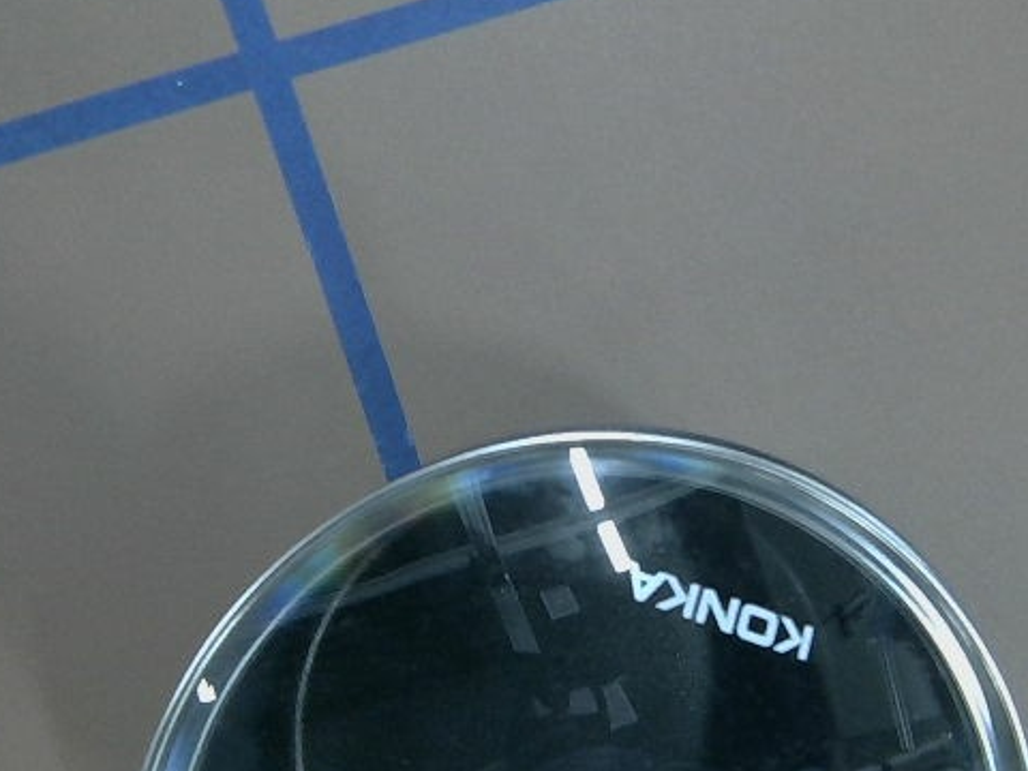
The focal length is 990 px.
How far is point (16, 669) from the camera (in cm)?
26.1
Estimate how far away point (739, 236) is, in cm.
27.4
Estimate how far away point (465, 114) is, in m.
0.264
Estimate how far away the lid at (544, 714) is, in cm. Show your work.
Physical size ≈ 17.8 cm
Edge pixels: (168, 714), (1011, 714)
Size in the image = 1011 - 168 = 843 px
Distance = focal length · physical size / size in the image = 990 · 17.8 / 843 = 20.9 cm
